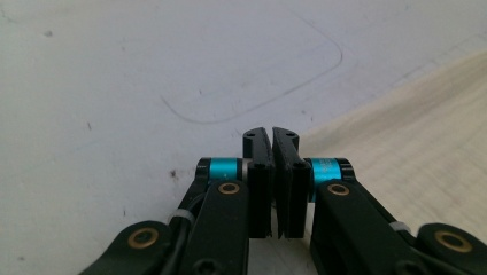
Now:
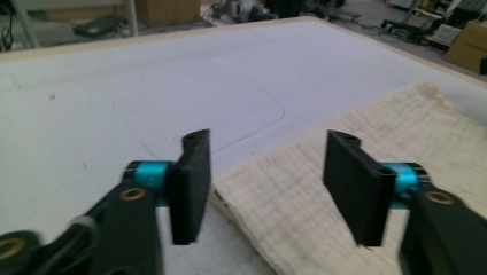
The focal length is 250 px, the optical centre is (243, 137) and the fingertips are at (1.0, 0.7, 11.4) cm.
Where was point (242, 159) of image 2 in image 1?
[291, 120]
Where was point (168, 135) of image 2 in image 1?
[193, 86]
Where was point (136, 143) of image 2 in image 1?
[152, 97]
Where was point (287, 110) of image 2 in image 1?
[346, 53]
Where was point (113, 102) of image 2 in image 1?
[122, 41]
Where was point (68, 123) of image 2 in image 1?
[69, 68]
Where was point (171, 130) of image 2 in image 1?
[197, 78]
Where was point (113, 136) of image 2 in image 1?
[124, 87]
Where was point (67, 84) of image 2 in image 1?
[66, 16]
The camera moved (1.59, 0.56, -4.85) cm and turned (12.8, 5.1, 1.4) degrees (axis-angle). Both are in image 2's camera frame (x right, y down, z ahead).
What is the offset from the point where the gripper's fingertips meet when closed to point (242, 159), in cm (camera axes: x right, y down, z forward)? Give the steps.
In image 1: (291, 120)
Lens distortion: small
With the camera's turn undone = (291, 120) rotated by (-12.8, -5.1, -1.4) degrees = (269, 175)
Shift in x = 269 - 242 = 27 px
Pixels from centre = 269 - 243 = 26 px
Depth = (focal length * move right - pixels from centre * move ahead) / shift = (250 * 1.59 - 26 * (-4.85)) / 27 = (397.5 - (-126.1)) / 27 = 523.6 / 27 = 19.4 cm
Right of the camera = (x - centre x) * depth / focal length = (242 - 243) * 19.4 / 250 = -0.1 cm
Down from the camera = (y - centre y) * depth / focal length = (159 - 137) * 19.4 / 250 = 1.7 cm
From the fingertips = (right, down, depth) - fingertips = (-0.1, 1.7, 19.4) - (1.0, 0.7, 11.4) = (-1.1, 1.0, 8.0) cm
Between the fingers? no
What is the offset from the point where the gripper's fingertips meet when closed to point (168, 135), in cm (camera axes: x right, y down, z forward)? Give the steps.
In image 1: (193, 86)
Lens distortion: small
With the camera's turn undone = (193, 86) rotated by (-12.8, -5.1, -1.4) degrees = (170, 144)
Shift in y = 144 - 135 = 9 px, too small to triangulate
Depth: about 21.1 cm
Right of the camera = (x - centre x) * depth / focal length = (168 - 243) * 21.1 / 250 = -6.3 cm
Down from the camera = (y - centre y) * depth / focal length = (135 - 137) * 21.1 / 250 = -0.2 cm
From the fingertips = (right, down, depth) - fingertips = (-6.3, -0.2, 21.1) - (1.0, 0.7, 11.4) = (-7.3, -0.9, 9.7) cm
Between the fingers? no
